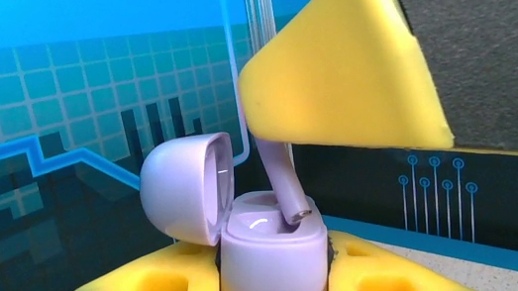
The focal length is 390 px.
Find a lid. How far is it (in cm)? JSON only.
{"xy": [186, 175], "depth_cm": 6.9}
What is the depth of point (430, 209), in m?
0.661
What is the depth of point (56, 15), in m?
0.485
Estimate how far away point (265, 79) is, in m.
0.075
